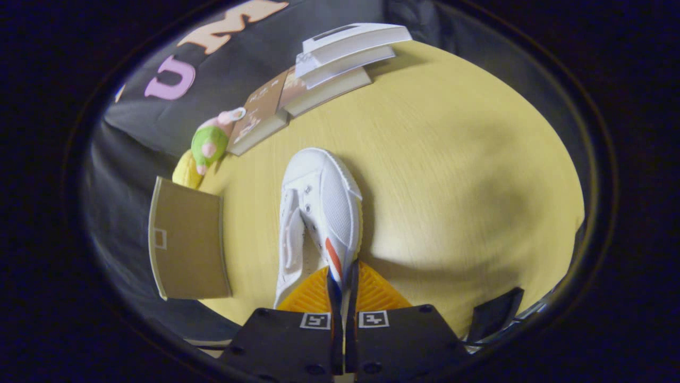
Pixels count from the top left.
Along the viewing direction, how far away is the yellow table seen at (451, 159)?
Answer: 163 mm
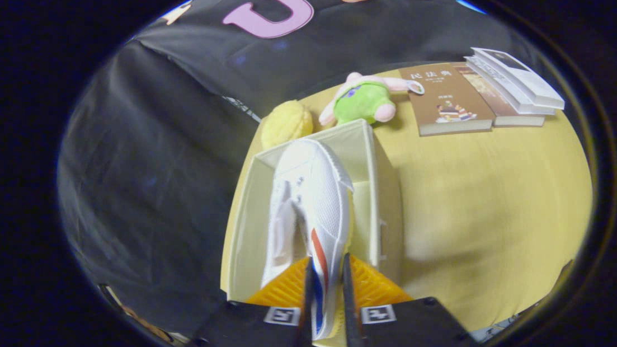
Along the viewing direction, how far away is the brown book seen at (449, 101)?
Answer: 273 mm
